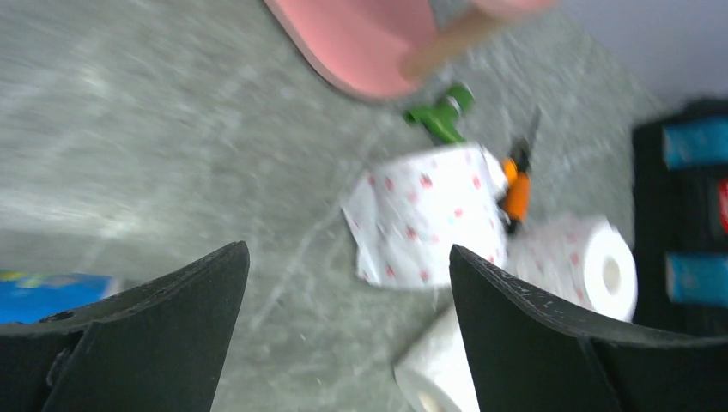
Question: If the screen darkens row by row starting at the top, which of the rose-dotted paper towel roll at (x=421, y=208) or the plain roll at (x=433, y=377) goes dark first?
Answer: The rose-dotted paper towel roll.

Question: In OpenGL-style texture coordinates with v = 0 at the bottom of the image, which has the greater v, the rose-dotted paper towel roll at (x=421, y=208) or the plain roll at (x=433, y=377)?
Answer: The rose-dotted paper towel roll.

